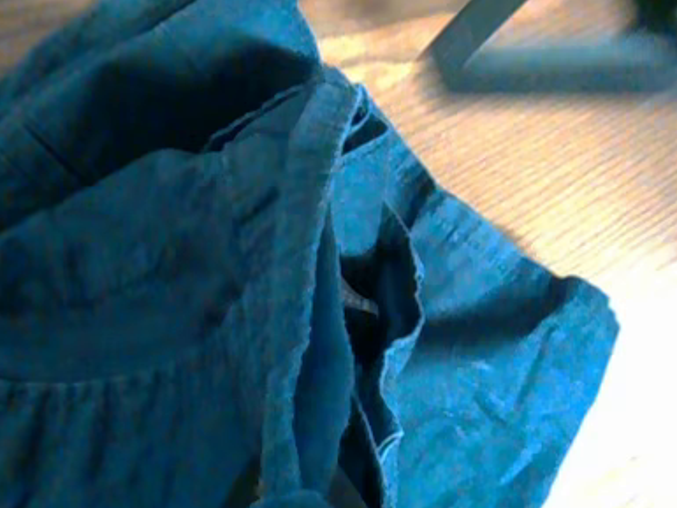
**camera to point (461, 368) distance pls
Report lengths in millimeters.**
276

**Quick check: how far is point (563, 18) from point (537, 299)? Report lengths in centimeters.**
16.0

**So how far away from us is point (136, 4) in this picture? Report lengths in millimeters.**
229

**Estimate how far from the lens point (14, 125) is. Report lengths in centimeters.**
19.9

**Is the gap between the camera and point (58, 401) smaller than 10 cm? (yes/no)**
No.

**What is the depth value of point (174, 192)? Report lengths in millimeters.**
214

